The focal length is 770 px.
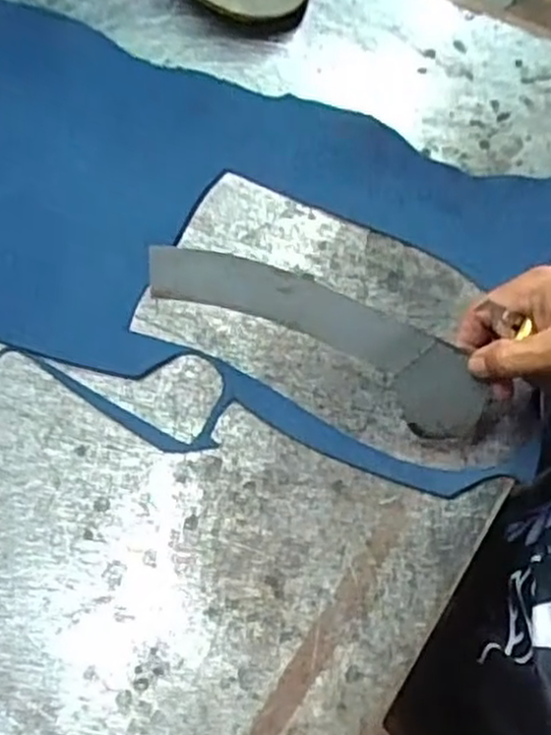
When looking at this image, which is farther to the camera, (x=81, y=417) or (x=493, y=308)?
(x=81, y=417)

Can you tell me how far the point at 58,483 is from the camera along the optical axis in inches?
19.68

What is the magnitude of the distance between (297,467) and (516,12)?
1.564 ft

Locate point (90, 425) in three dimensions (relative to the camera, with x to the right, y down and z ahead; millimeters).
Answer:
(-121, 39, 518)

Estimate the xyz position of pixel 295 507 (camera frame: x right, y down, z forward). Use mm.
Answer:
(13, 89, 489)

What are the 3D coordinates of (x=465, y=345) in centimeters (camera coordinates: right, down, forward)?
(11.9, -1.3, 47.5)

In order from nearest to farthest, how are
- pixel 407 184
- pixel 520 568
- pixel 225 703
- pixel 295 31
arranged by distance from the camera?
1. pixel 225 703
2. pixel 520 568
3. pixel 407 184
4. pixel 295 31

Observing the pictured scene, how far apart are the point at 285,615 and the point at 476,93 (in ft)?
1.464

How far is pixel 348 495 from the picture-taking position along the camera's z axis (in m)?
0.492

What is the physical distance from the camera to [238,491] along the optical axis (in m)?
0.496

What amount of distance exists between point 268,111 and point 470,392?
30.9 centimetres

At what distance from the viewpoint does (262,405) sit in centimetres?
52.0

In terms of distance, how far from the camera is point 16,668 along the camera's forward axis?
0.449 meters

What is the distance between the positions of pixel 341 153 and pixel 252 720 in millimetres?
411

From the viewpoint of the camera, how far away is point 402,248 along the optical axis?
1.883ft

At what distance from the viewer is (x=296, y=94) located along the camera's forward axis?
0.653 metres

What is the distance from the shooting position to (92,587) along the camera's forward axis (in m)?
0.470

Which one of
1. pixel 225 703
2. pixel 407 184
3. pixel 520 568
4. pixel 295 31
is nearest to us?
pixel 225 703

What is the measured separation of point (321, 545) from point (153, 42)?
0.447 metres

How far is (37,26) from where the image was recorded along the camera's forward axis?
0.682 m

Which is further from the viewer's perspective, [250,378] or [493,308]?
[250,378]

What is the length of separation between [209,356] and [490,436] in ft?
0.651
